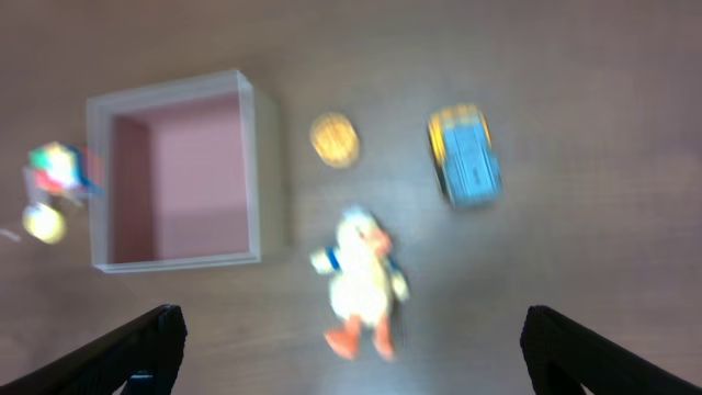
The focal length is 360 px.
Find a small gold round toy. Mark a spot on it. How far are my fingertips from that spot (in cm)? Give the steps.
Where the fingertips would meet: at (347, 326), depth ≈ 9.5 cm
Small gold round toy: at (335, 138), depth ≈ 40.9 cm
Ahead = object depth − fingertip depth = 40.9 − 9.5 = 31.4 cm
Right of the fingertips ≈ -1.4 cm
Down from the fingertips ≈ -10.0 cm
Total distance = √(ahead² + right² + down²) = √(31.4² + (-1.4)² + (-10.0)²) = 33.0 cm
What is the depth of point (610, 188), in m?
0.366
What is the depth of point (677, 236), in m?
0.351
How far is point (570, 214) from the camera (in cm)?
37.3
